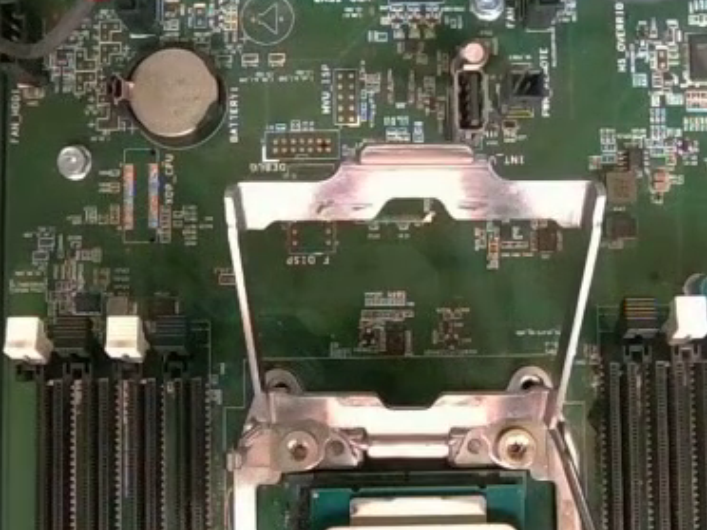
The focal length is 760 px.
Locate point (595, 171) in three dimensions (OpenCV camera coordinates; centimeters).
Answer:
(5.5, -2.1, 17.0)

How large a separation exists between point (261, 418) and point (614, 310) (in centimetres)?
8.2

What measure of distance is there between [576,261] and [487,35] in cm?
5.6

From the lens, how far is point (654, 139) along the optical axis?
0.17 m

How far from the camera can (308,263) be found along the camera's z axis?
0.557ft

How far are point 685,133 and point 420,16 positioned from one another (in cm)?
6.6

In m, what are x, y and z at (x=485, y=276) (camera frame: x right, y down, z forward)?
(0.030, 0.003, 0.168)

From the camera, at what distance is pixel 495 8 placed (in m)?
0.17

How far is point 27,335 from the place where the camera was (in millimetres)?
152

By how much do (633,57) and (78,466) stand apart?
0.507 feet

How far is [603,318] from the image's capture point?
0.17 m

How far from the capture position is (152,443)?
0.16 meters

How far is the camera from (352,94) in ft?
0.57

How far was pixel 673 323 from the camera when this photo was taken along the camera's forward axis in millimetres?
149

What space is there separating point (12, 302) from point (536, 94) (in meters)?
0.13

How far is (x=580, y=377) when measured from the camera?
16.5cm

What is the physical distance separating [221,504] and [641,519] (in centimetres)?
9.2

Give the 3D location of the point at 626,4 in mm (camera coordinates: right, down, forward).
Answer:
(63, -60, 173)
